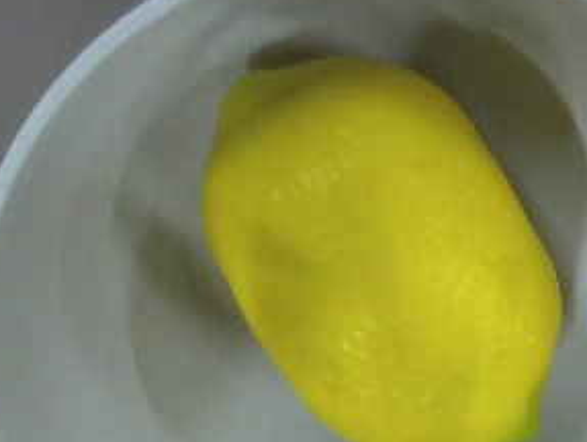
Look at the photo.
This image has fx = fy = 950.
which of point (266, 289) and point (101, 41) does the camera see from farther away Point (266, 289)
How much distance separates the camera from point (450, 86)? Roughly 216 millimetres
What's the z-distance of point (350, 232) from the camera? Roughly 184 millimetres
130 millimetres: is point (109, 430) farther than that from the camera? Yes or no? Yes
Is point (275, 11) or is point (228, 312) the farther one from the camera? Point (228, 312)
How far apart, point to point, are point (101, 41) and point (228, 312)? Roughly 99 millimetres
